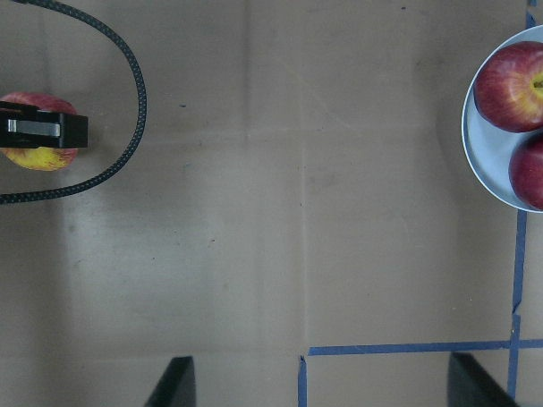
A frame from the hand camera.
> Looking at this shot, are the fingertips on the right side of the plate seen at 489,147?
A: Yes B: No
B
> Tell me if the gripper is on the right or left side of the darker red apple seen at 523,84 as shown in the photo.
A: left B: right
A
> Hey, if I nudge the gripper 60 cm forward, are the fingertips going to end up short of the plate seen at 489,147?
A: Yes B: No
B
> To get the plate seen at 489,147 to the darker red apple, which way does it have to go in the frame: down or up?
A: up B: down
A
